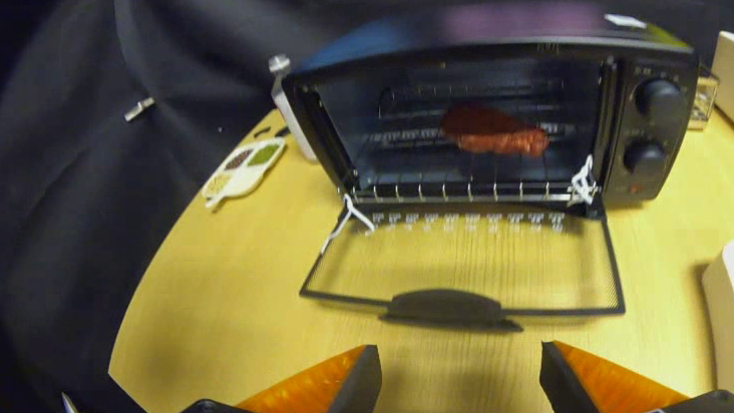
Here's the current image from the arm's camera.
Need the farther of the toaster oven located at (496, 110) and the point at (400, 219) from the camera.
The point at (400, 219)
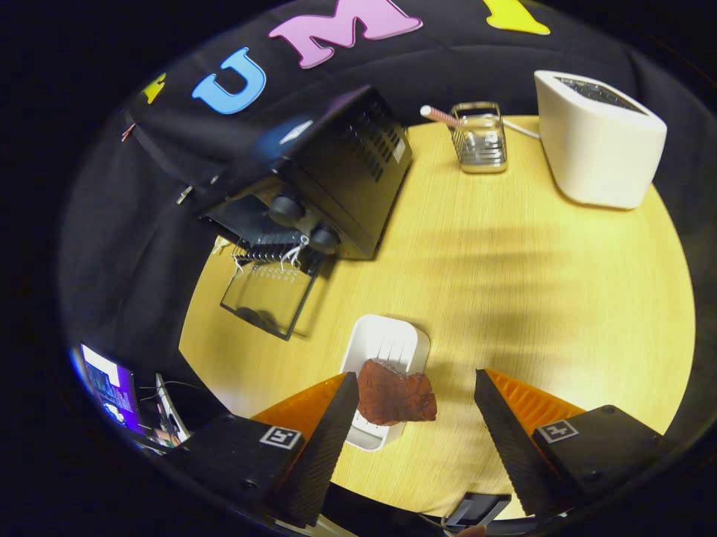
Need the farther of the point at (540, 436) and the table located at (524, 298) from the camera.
The table located at (524, 298)
